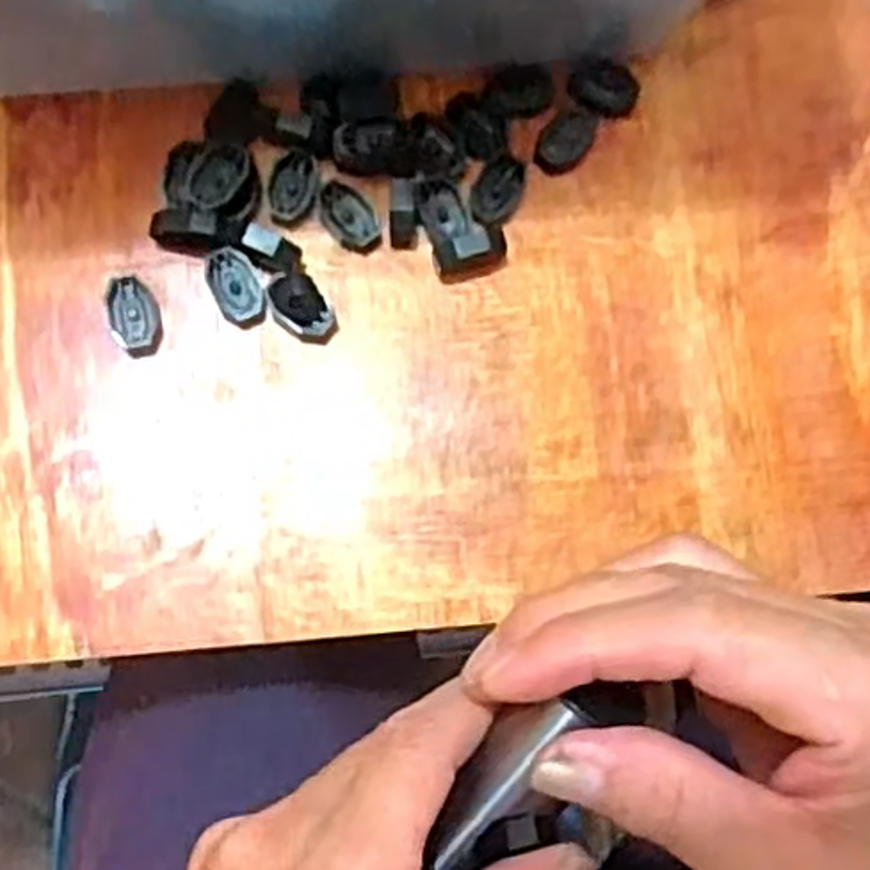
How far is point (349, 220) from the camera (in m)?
0.337
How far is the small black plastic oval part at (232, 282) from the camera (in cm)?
33.3
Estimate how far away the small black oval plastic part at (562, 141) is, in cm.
34.6
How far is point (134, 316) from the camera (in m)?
0.330
